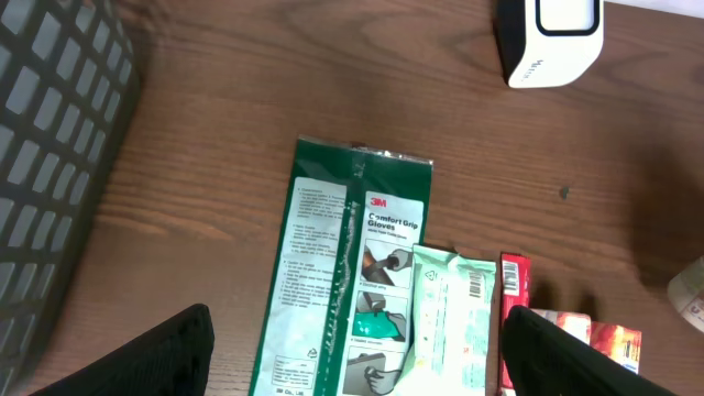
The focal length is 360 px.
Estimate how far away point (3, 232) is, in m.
0.21
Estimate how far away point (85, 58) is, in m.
0.25
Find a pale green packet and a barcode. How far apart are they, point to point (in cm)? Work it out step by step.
Pale green packet: at (446, 361), depth: about 30.5 cm
Barcode: at (509, 265), depth: about 35.4 cm
Offset in the image plane: about 10.5 cm
Depth offset = 35.4 - 30.5 = 4.9 cm
Distance = sqrt(offset in the image plane^2 + depth offset^2) = sqrt(10.5^2 + 4.9^2) = 11.6 cm
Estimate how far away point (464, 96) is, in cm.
40.0
